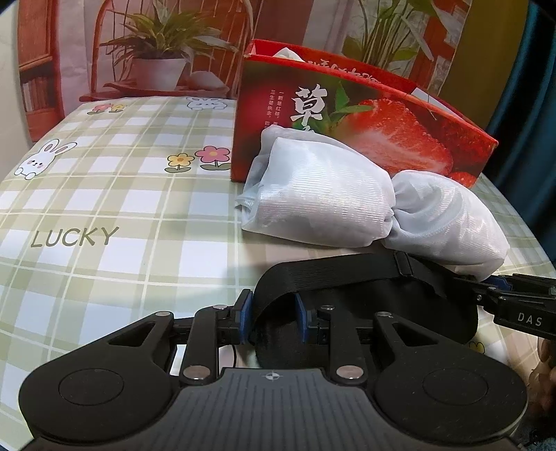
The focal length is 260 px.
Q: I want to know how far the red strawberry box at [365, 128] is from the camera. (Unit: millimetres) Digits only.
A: 221
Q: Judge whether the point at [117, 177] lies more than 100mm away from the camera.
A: Yes
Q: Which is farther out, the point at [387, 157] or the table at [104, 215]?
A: point at [387, 157]
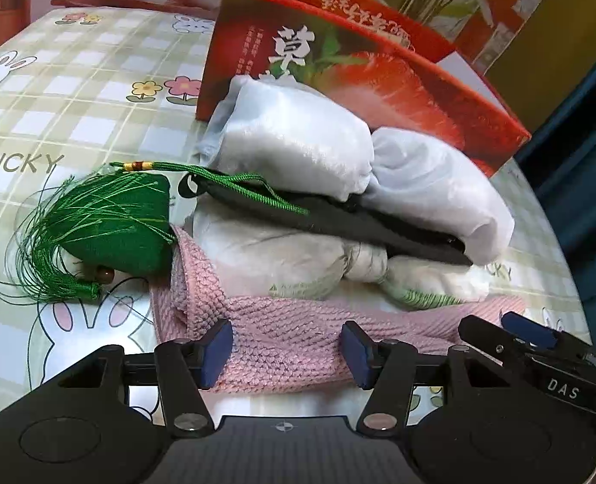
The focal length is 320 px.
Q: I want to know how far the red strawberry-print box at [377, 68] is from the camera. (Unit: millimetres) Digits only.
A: 223
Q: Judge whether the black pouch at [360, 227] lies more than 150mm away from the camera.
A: Yes
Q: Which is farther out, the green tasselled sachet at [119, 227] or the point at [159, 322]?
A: point at [159, 322]
